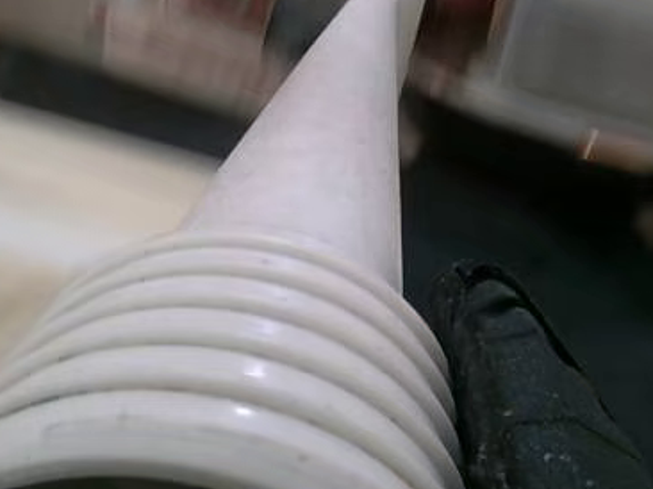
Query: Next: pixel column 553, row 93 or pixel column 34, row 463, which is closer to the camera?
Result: Pixel column 34, row 463
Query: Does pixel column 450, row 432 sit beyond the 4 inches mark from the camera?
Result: No
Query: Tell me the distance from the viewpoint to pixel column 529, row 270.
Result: ~20.0 inches
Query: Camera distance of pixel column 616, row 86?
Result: ~21.6 inches
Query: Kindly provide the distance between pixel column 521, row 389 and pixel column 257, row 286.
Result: ~1.0 inches
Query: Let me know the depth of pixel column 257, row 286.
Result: ~2.6 inches
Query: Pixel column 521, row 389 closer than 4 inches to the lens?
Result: Yes
